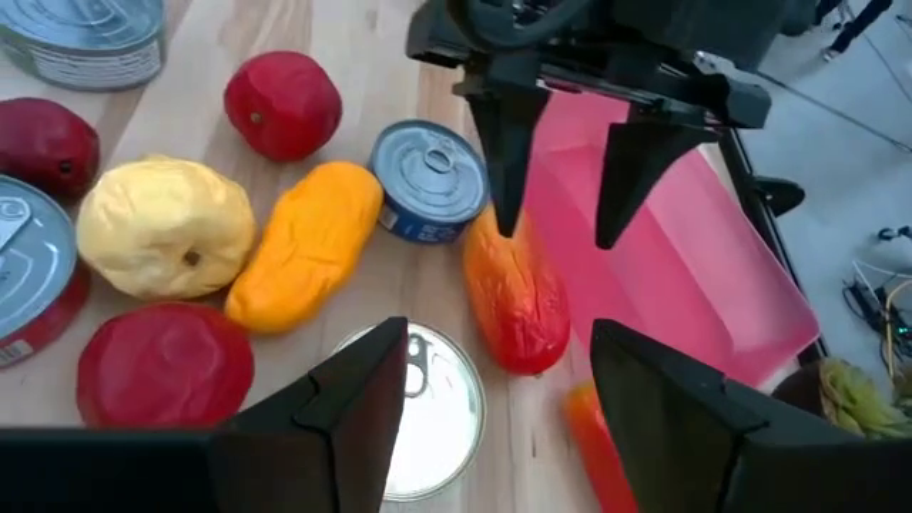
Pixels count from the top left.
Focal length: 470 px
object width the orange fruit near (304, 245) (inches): 2
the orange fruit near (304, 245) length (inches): 4
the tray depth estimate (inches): 17
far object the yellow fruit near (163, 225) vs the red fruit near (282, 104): red fruit
